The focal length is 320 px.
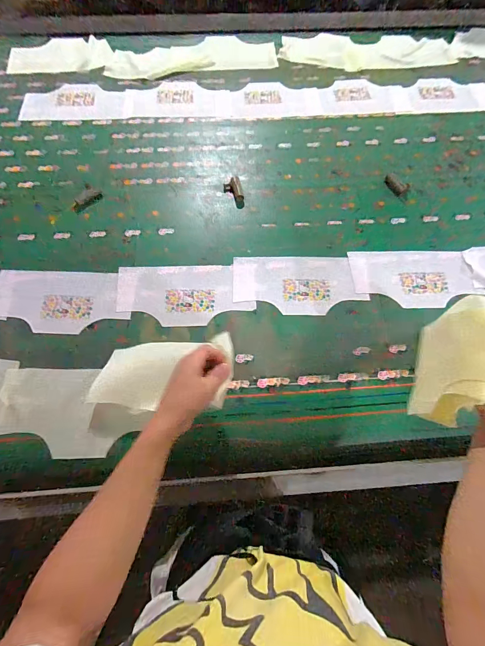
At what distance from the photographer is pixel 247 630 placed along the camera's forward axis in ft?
0.89

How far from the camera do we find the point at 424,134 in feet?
2.72

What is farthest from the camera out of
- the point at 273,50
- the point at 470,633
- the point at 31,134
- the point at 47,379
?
the point at 273,50

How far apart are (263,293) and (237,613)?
503 mm

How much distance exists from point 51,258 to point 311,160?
654 mm

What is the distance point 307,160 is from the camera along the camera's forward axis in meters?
0.81

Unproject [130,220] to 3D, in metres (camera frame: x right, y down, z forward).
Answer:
(-0.254, -0.234, 0.735)

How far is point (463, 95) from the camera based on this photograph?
0.88 m

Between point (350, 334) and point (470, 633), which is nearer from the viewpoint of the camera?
point (470, 633)

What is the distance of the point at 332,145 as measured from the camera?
821 millimetres

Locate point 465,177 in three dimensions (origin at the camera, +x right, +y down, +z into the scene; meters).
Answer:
(0.547, -0.357, 0.791)

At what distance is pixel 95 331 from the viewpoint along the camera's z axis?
642mm

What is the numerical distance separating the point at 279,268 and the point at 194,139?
0.43m

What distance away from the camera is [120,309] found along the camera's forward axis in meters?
0.66

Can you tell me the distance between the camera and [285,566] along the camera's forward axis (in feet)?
1.32

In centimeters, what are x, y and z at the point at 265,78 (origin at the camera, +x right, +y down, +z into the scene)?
(6.2, -67.3, 88.9)

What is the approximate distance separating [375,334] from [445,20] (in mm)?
1582

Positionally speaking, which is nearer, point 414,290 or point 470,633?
point 470,633

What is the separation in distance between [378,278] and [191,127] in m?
0.60

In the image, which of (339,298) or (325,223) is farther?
(325,223)

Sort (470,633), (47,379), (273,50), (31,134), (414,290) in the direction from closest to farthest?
(470,633) < (47,379) < (414,290) < (31,134) < (273,50)

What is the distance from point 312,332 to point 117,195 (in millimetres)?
544

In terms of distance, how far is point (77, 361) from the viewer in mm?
628
